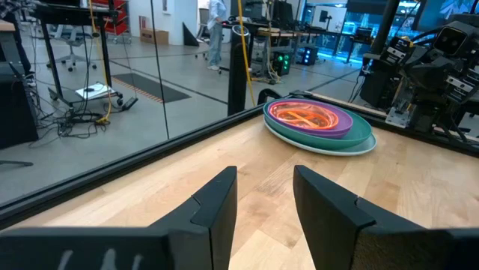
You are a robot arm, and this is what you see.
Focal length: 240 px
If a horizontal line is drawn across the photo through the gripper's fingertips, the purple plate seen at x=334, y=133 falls above it.
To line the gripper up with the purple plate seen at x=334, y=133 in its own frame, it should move 17.9 centimeters to the right and 10.6 centimeters down.
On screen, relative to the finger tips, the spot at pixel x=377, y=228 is lower.
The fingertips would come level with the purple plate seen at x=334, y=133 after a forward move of 37.1 centimeters.
